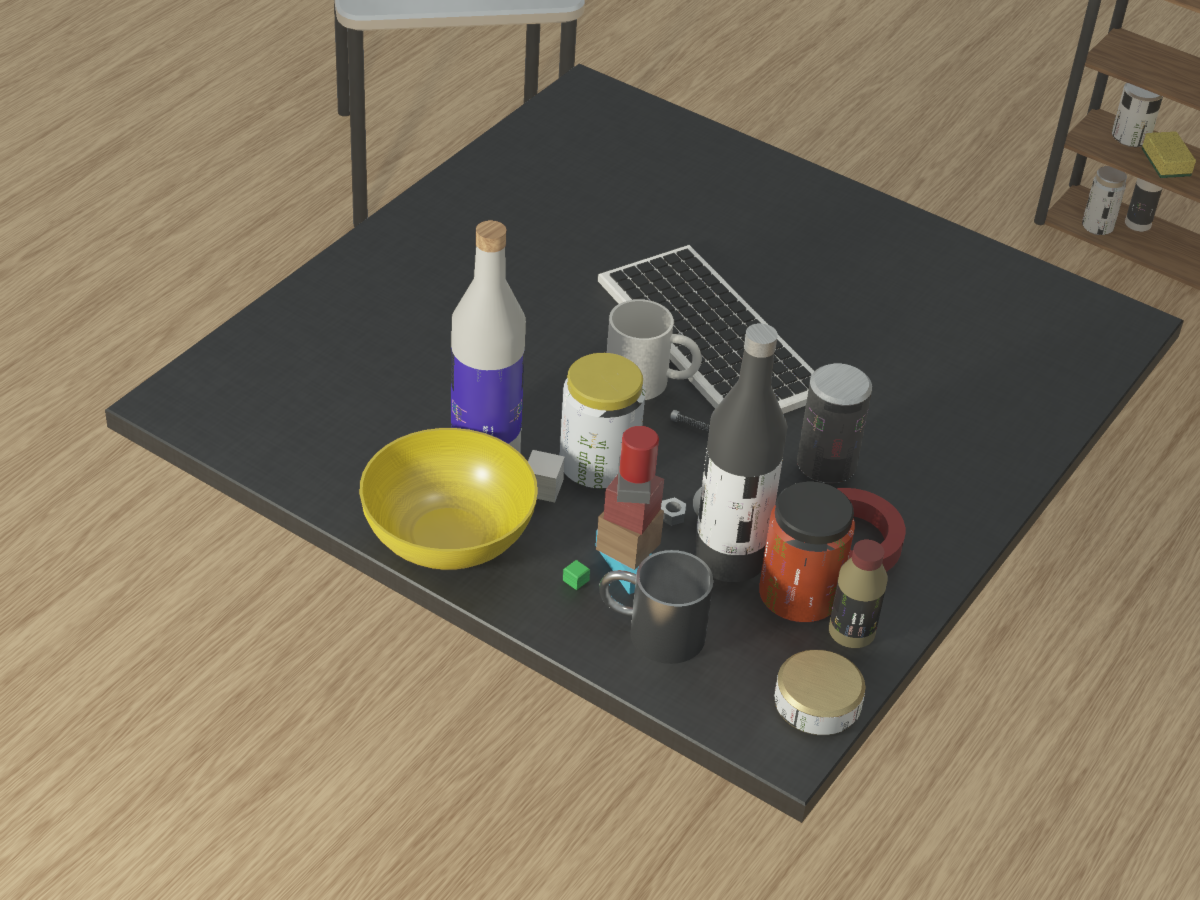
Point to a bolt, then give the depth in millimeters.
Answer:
(687, 420), 2273 millimeters

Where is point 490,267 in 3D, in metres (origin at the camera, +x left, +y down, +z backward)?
(0.109, -0.182, -2.038)

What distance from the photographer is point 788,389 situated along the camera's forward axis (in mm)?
2308

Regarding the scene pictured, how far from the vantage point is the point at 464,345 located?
208.8 centimetres

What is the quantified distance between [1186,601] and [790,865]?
86.0cm

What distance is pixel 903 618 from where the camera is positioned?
2.083 metres

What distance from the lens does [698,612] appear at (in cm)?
198.2

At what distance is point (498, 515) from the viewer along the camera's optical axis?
2.142m

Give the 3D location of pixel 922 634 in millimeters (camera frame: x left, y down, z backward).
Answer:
(-326, 187, -2068)

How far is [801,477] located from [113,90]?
239.6cm

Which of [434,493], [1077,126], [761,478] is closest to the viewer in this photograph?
[761,478]

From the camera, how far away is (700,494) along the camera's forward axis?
214.9 cm

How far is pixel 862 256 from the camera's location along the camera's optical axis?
8.289ft

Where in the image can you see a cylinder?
(639,454)

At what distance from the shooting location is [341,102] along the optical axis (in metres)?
4.109

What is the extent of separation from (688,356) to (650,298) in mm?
112

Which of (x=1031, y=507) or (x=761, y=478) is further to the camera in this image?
(x=1031, y=507)

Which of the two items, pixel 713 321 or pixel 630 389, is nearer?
pixel 630 389

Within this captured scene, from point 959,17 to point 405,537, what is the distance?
2.836 meters
